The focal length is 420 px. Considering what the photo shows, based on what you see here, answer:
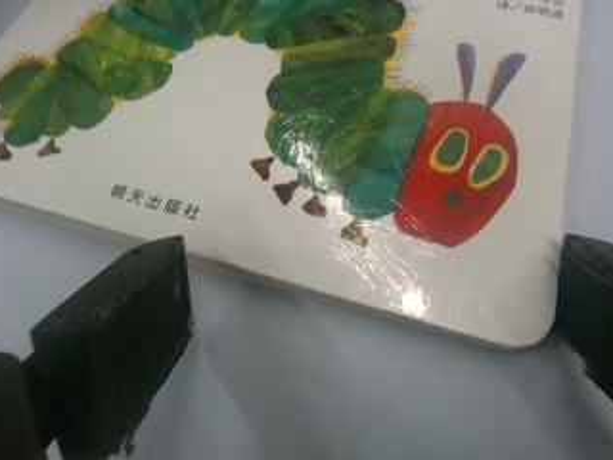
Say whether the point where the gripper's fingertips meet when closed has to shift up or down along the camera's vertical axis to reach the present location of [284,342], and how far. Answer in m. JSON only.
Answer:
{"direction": "down", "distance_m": 0.021}

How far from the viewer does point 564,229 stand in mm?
95

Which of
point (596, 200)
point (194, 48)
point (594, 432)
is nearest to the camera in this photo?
point (594, 432)

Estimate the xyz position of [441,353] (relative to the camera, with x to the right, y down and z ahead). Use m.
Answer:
(0.032, 0.029, 0.097)

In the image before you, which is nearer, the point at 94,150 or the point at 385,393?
the point at 385,393

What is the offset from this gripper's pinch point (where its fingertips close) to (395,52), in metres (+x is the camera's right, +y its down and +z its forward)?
(0.011, -0.059, 0.010)

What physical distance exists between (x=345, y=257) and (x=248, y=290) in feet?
0.095

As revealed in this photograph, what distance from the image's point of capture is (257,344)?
10.4 cm

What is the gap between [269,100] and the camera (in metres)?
0.119

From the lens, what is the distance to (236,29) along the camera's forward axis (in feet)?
0.432

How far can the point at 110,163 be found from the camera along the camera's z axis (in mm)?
116

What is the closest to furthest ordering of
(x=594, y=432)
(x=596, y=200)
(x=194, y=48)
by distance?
1. (x=594, y=432)
2. (x=596, y=200)
3. (x=194, y=48)

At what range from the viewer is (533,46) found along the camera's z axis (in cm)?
11.8

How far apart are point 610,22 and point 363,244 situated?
4.64 inches

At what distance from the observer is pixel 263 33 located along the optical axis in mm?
130

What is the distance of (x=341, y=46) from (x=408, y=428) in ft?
0.346

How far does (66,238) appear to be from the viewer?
0.126 metres

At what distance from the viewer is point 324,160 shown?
0.359ft

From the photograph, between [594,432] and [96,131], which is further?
[96,131]

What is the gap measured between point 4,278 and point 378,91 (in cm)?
11.9

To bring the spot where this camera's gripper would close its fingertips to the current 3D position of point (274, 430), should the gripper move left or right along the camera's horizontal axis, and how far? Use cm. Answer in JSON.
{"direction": "left", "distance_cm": 2.3}

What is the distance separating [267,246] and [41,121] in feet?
0.259

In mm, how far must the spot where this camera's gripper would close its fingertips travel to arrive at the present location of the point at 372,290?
19

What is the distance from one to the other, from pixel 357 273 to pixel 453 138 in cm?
4.5

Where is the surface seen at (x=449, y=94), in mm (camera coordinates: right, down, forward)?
(40, -38, 114)

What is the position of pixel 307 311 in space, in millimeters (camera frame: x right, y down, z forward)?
(0, 21, 106)
